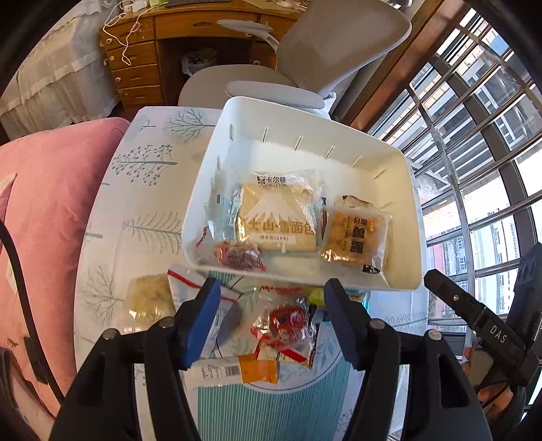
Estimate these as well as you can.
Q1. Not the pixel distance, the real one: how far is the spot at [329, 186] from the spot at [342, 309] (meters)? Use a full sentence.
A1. The spot at [329, 186] and the spot at [342, 309] sit about 0.293 m from each other.

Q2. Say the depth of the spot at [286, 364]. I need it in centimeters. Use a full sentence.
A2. Measured from the camera, the spot at [286, 364] is 25.1 cm away.

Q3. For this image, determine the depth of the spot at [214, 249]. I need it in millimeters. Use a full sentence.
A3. The spot at [214, 249] lies at roughly 234 mm from the camera.

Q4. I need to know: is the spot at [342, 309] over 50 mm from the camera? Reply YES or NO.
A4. YES

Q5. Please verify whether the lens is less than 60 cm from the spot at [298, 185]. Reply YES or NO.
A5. YES

